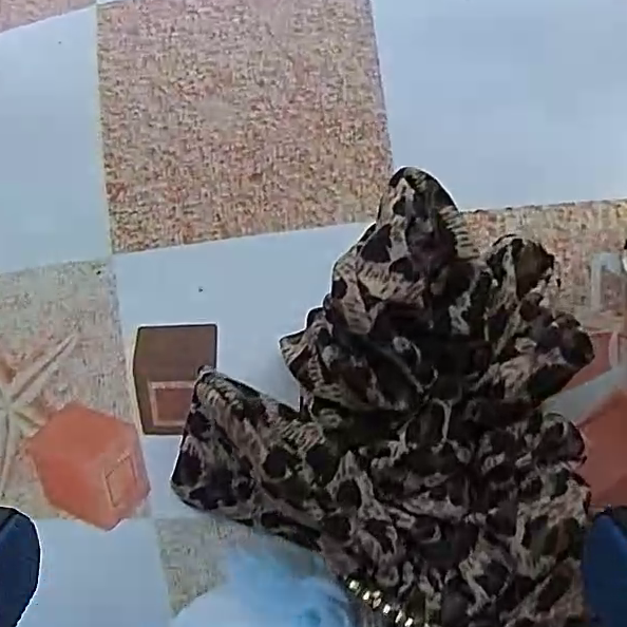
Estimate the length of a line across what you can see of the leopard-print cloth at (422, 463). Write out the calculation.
Physical size ≈ 6.4 cm
Opposite edges: (338, 576), (546, 301)
Size in pixels = √((546 − 338)² + (576 − 301)²) = 345 px
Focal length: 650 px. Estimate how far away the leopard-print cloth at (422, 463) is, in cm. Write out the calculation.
Depth = focal length × physical size ÷ size in pixels = 650 × 6.4 ÷ 345 = 12.1 cm
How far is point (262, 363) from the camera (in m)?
0.144
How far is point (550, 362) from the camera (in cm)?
10.8
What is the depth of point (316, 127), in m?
0.139
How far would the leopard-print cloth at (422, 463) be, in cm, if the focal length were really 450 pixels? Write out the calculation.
Depth = focal length × physical size ÷ size in pixels = 450 × 6.4 ÷ 345 = 8.3 cm
